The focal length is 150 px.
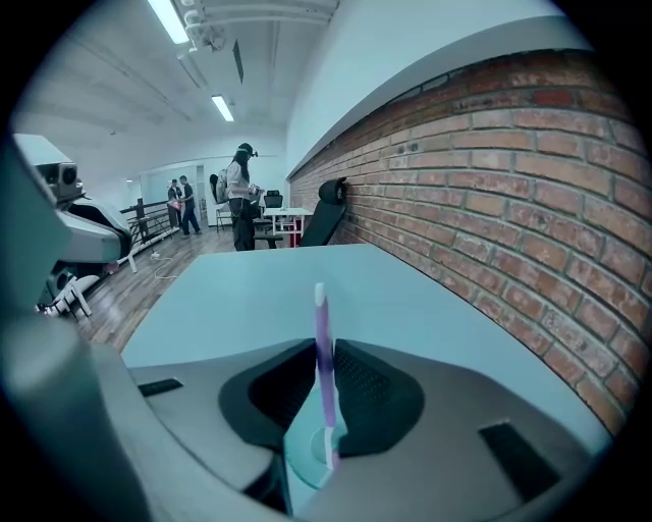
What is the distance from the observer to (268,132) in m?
3.328

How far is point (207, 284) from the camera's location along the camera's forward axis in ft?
1.167

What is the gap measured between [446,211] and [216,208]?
192.56 inches

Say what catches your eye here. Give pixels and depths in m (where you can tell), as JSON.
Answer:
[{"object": "purple toothbrush", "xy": [323, 352], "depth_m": 0.098}, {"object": "pale translucent cup", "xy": [305, 459]}]

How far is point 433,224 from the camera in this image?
1.391ft

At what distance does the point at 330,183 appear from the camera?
0.927 m

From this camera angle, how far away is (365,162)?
73.7 cm

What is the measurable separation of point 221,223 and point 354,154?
164.47 inches

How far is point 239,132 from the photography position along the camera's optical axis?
10.169ft

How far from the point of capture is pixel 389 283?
16.47 inches

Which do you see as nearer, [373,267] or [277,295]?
[277,295]

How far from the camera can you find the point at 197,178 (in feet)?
10.974

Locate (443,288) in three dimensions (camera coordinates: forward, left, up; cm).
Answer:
(39.4, -36.3, -9.3)

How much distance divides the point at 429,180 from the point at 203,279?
0.767m

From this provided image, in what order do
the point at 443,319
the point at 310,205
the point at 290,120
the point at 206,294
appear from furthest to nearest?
the point at 290,120 → the point at 310,205 → the point at 206,294 → the point at 443,319

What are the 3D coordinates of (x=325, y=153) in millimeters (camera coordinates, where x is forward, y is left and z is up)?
(1264, -7, 974)

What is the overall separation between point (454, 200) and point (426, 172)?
0.145m

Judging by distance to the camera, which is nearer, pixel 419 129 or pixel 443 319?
pixel 443 319
